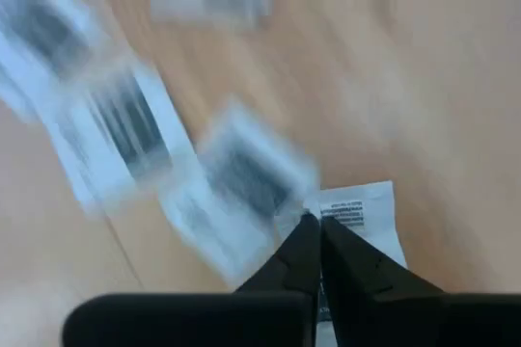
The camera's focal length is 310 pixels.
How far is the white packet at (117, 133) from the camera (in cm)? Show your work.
Real size ≈ 5.3 cm
Opposite edges: (92, 75), (142, 190)
Size in pixels = √((142 - 92)² + (190 - 75)²) = 125 px
Depth = focal length × real size / size in pixels = 310 × 5.3 / 125 = 13.1 cm
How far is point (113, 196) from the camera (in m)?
0.127
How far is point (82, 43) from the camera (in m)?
0.132
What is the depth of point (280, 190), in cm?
12.1
